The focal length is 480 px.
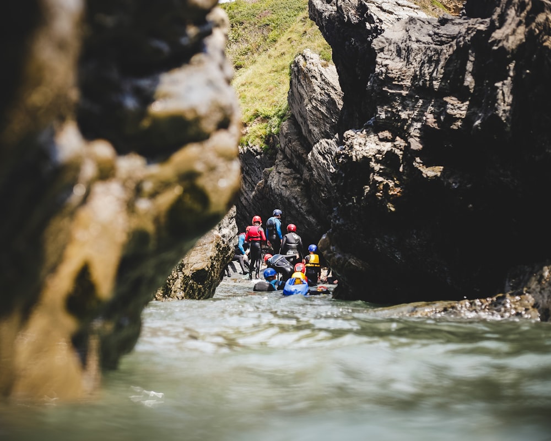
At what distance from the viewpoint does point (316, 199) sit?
20.4 m

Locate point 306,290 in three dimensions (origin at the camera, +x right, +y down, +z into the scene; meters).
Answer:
(0.71, 1.61, 10.95)

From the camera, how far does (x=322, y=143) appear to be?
19.2 m

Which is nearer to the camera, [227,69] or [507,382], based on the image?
[227,69]

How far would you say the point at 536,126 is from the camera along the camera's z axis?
20.8ft

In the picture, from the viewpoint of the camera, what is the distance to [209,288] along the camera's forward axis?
9648 millimetres

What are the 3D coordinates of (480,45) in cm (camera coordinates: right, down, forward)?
(317, -271, 740)

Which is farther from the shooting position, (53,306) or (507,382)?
(507,382)

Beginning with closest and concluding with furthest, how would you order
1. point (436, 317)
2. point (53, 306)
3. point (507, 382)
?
point (53, 306)
point (507, 382)
point (436, 317)

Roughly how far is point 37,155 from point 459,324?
514 cm

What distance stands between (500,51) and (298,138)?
15676 mm

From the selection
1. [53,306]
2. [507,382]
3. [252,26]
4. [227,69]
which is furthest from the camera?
[252,26]

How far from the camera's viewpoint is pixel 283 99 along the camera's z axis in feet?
97.1

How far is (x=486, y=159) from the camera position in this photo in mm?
7098

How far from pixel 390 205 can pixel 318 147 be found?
11.4 meters

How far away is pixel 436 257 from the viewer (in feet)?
26.0

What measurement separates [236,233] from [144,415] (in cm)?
2039

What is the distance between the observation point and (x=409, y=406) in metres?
2.80

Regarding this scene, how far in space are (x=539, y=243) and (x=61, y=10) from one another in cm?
689

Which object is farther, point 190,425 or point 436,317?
point 436,317

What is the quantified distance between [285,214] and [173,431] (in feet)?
66.5

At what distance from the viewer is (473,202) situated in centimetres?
728

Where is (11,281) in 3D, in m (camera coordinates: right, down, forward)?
(-1.02, 0.23, 1.86)
